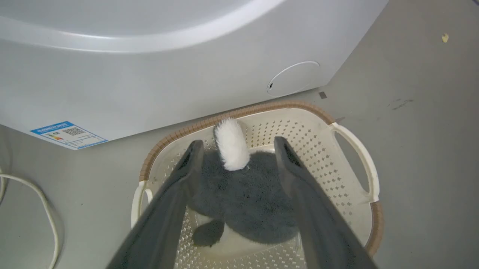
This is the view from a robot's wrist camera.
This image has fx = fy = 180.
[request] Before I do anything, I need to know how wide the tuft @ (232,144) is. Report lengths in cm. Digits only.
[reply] 4.5
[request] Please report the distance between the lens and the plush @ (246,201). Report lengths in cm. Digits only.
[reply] 27.2
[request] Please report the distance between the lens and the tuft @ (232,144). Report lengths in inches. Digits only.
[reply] 10.9
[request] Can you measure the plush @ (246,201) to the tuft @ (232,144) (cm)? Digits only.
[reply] 8.9
